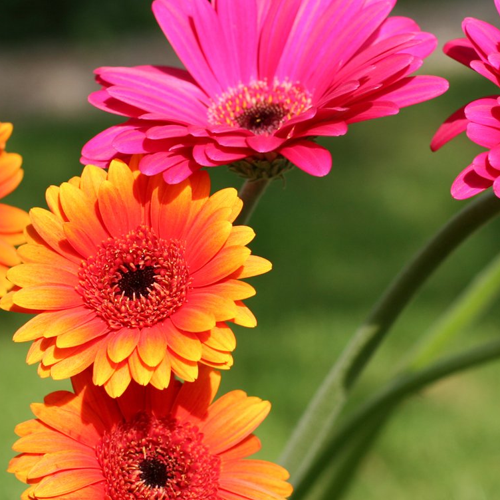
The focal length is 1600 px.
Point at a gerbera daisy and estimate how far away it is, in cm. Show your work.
Pixel: (262, 74)
Endpoints: (84, 147), (431, 36)
Span in the image = sqrt((431 - 84)^2 + (147 - 36)^2) = 364 px
Physical span: about 9.9 cm
Distance from the camera = focal length * physical span / span in the image = 1600 * 9.9 / 364 = 43.5 cm
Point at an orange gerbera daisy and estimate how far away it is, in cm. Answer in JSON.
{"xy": [154, 483], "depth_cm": 39.7}
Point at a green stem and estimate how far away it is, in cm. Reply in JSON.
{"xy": [498, 351], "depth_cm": 44.5}
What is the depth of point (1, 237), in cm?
43.4
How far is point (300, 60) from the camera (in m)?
0.441
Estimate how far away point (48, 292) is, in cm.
38.8
